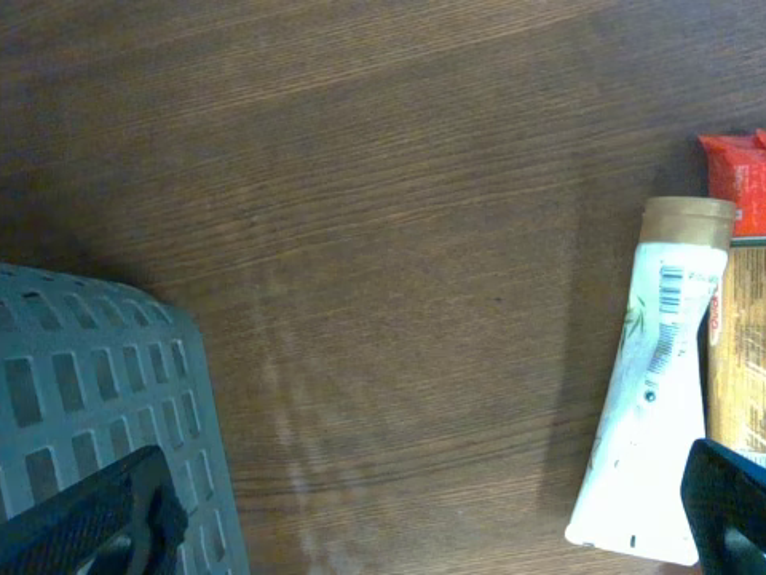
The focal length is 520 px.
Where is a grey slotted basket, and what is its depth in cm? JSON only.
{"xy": [66, 374], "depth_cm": 21.8}
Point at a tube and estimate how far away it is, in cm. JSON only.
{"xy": [629, 519], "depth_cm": 30.8}
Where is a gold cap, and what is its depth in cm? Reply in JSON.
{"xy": [682, 221], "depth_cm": 28.4}
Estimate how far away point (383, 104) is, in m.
0.350
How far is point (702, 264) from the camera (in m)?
0.283
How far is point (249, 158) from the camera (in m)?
0.361
